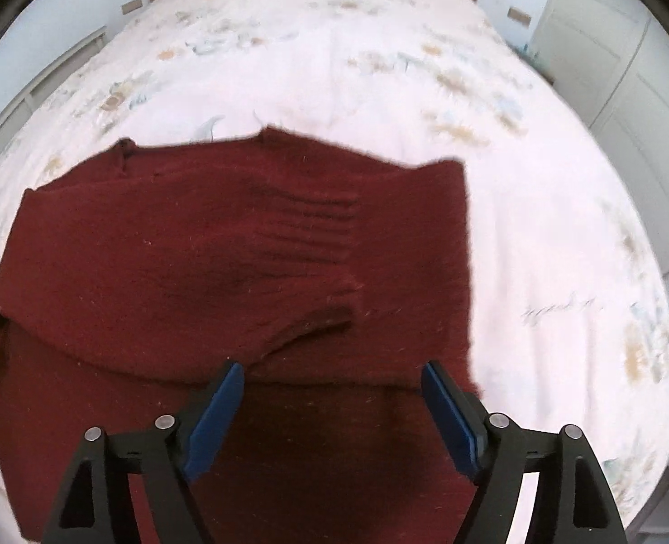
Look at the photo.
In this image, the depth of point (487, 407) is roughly 6.1 inches.
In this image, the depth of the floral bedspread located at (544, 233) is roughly 8.7 inches.
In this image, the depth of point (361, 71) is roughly 12.6 inches.
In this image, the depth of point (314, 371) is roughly 5.9 inches.
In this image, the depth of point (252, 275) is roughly 6.7 inches.
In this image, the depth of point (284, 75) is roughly 12.0 inches.
